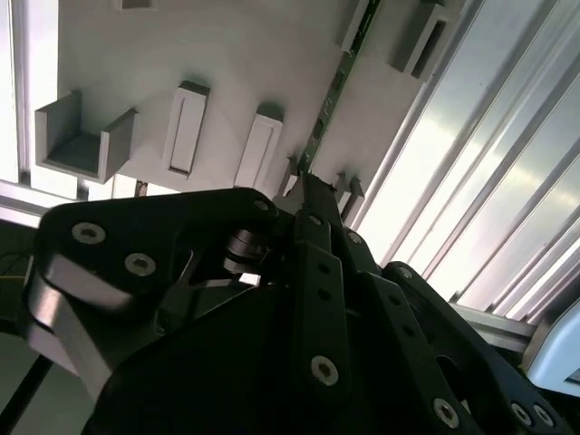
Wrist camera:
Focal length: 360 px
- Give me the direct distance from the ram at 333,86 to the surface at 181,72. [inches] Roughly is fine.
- about 4in
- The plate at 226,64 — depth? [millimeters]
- about 208mm
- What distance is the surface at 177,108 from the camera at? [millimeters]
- about 211mm
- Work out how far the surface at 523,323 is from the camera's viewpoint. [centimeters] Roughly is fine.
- about 34cm
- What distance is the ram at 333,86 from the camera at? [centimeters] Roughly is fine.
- about 21cm
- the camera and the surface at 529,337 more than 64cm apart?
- no
